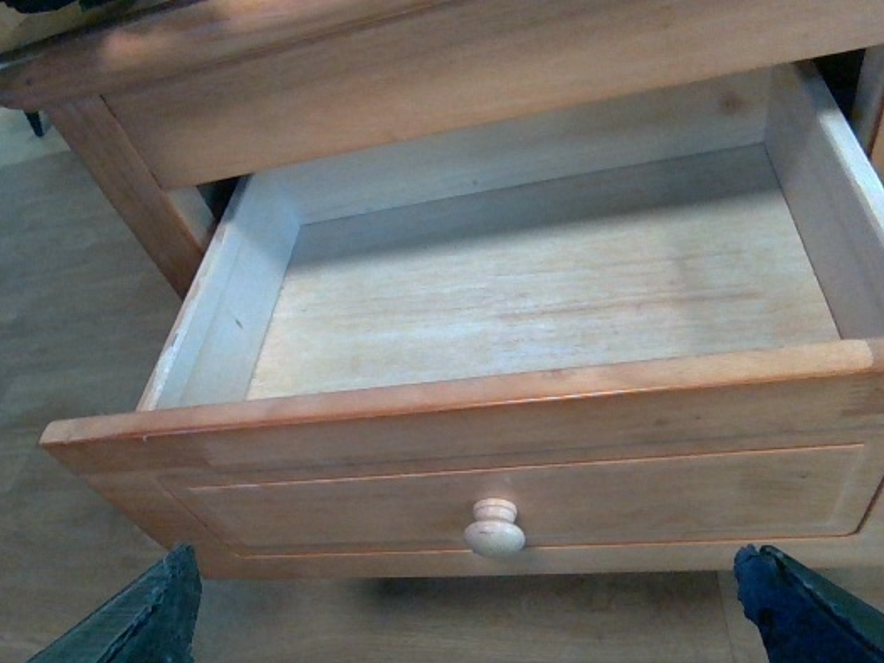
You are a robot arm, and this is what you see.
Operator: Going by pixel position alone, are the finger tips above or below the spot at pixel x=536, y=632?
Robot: above
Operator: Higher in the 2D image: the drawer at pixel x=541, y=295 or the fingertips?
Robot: the drawer at pixel x=541, y=295
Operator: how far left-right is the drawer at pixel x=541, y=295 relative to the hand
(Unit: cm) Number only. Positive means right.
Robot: +7
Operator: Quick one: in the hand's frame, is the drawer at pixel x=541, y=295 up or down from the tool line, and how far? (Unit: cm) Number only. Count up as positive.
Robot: -7
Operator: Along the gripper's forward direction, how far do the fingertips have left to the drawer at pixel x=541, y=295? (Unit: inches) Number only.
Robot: 12
